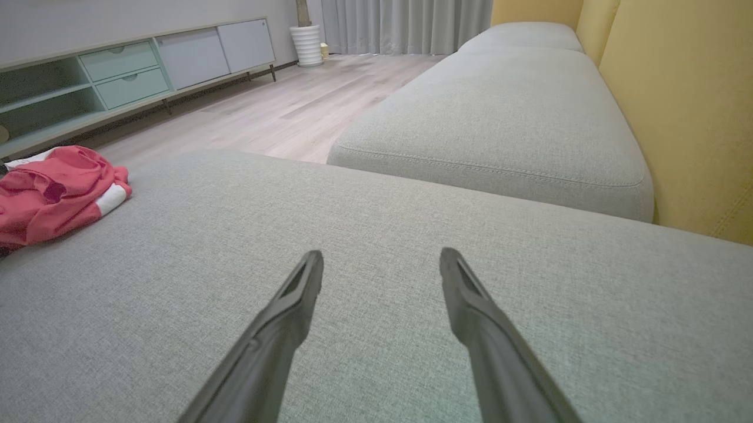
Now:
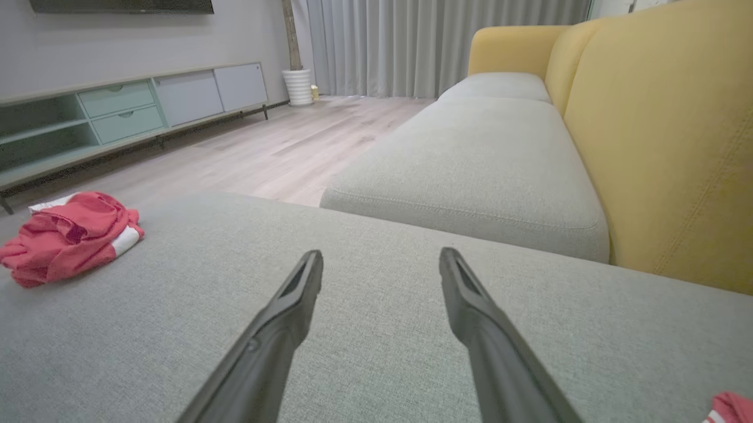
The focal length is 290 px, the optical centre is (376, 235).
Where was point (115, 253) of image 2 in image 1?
[100, 212]
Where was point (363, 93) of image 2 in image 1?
[376, 50]
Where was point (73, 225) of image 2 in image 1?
[50, 182]
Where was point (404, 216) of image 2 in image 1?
[419, 174]
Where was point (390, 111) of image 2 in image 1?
[405, 69]
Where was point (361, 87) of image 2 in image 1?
[374, 44]
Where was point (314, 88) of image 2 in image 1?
[324, 46]
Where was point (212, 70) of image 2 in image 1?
[215, 28]
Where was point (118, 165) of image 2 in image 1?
[126, 132]
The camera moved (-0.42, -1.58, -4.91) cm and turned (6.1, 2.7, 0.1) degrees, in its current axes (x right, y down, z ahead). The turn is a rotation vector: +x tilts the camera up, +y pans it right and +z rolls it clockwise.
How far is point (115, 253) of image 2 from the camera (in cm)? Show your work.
Match in image 1: (100, 212)
Lens distortion: too large to triangulate
Depth ~ 36.5 cm
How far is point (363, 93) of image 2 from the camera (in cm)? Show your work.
Match in image 1: (376, 50)
Lens distortion: small
Corrected for the turn = (376, 50) rotated by (-6.1, -2.7, -0.1) degrees = (362, 91)
Disparity in y = 91 - 93 = -2 px, too small to triangulate
Depth ~ 380.8 cm
